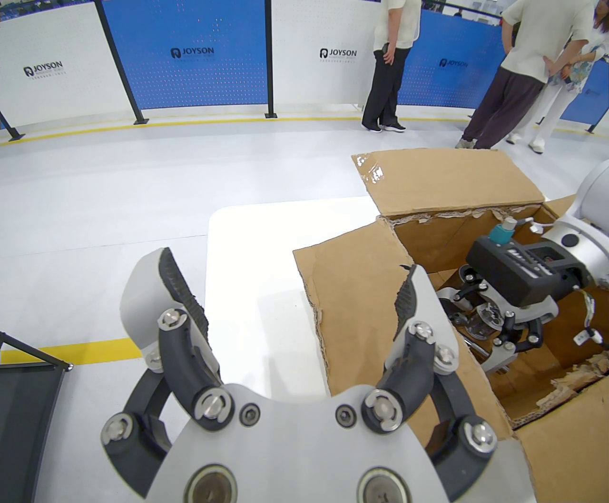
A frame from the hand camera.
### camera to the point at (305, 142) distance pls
about 90.0 inches

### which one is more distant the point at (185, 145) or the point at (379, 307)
the point at (185, 145)

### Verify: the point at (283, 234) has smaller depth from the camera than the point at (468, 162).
no

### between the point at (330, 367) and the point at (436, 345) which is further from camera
the point at (330, 367)

